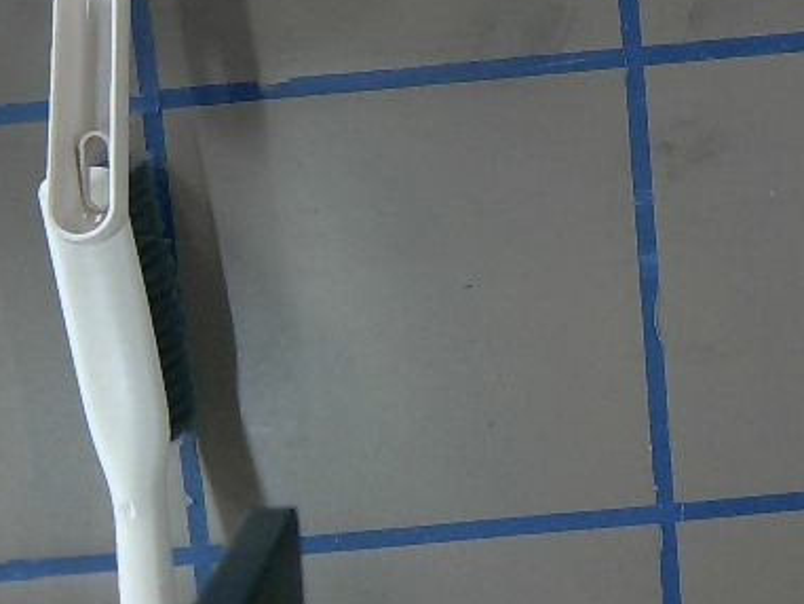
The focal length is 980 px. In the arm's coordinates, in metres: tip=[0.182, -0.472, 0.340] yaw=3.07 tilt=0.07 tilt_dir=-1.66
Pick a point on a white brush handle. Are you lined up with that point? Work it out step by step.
White brush handle: at (98, 271)
Spot straight below the gripper: (547, 269)
Offset right in the picture ≈ -0.206 m
Offset up in the picture ≈ 0.010 m
Picture right, in the arm's axes = (cos(yaw), sin(yaw)) = (cos(3.07), sin(3.07)) = (-0.997, 0.072)
Picture up, in the arm's axes = (-sin(yaw), cos(yaw)) = (-0.072, -0.997)
Move = offset right × picture right + offset up × picture up = -0.206 × (-0.997, 0.072) + 0.010 × (-0.072, -0.997) = (0.205, -0.025) m
Goal = tip + move = (0.182, -0.472) + (0.205, -0.025) = (0.387, -0.497) m
Distance to move = √(0.205² + (-0.025)²) = 0.207 m
Lined up (within 0.02 m)? 0.207 ≥ 0.02, so no
